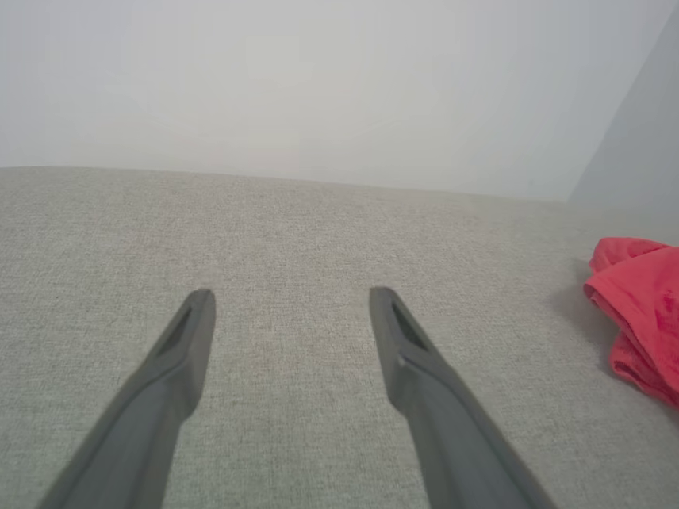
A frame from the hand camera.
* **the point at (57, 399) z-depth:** 18 centimeters
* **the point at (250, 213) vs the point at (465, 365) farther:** The point at (250, 213)
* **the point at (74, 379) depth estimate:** 19 centimeters
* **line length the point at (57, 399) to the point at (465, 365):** 23 centimeters
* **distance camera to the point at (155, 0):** 46 centimeters
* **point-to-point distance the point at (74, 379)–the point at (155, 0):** 49 centimeters
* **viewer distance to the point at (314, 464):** 19 centimeters
